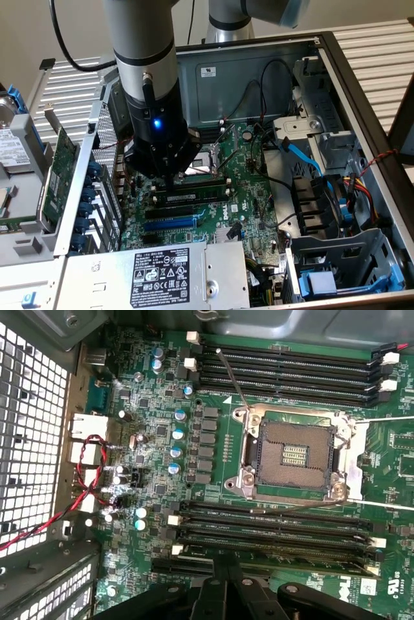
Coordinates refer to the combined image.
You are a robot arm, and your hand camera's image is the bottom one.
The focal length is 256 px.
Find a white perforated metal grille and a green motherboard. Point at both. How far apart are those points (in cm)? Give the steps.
White perforated metal grille: pixel (32, 426), depth ≈ 13.9 cm
Green motherboard: pixel (155, 439), depth ≈ 20.2 cm
Gap in the image plane ≈ 5.6 cm
Depth gap = 20.2 − 13.9 = 6.3 cm
Total distance = √(gap in the image plane² + depth gap²) = √(5.6² + 6.3²) = 8.4 cm
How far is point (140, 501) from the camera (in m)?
0.201
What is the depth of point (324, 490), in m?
0.196
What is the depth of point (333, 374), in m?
0.199
